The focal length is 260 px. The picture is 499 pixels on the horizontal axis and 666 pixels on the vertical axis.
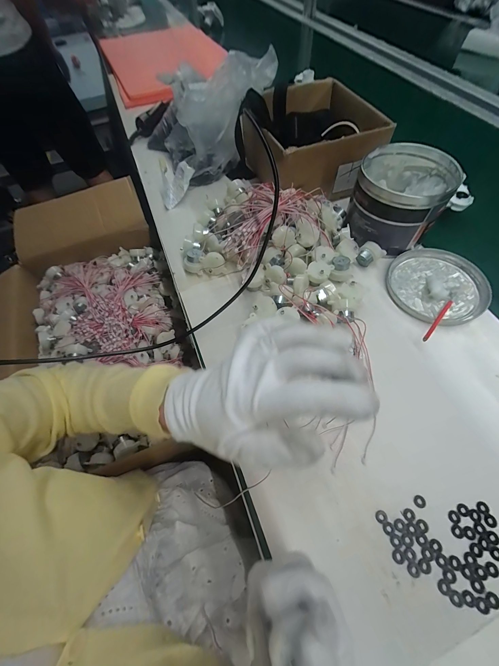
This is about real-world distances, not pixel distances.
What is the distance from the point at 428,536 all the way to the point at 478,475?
3.24 inches

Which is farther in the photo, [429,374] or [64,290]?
[64,290]

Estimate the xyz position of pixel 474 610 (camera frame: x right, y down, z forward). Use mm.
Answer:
(185, 228, 216)

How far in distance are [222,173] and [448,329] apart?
47.8cm

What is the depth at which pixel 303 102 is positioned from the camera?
495 millimetres

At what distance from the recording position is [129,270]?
0.534 meters

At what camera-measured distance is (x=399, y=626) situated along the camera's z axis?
0.693ft

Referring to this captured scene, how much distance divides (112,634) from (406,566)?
9.30 inches

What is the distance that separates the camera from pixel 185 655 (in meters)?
0.209

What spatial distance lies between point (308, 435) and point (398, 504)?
0.598 feet

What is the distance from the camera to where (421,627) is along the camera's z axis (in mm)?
211

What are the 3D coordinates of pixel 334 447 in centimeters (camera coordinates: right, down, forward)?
(9.1, 12.2, 28.1)

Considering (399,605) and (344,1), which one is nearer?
(399,605)

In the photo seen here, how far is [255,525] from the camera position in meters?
0.250

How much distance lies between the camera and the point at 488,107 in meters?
0.662

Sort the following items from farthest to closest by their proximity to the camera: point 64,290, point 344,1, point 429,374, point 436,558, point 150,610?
point 344,1 > point 64,290 > point 429,374 > point 436,558 > point 150,610

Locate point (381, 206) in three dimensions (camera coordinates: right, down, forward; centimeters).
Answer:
(18.3, -17.5, 36.3)

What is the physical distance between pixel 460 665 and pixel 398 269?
1.334 ft

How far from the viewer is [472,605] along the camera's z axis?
217 mm

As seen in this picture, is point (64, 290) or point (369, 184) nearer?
point (369, 184)

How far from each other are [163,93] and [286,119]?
431 millimetres

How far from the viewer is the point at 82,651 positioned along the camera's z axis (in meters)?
0.157

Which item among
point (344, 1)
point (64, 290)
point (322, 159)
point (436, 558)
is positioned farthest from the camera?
point (344, 1)
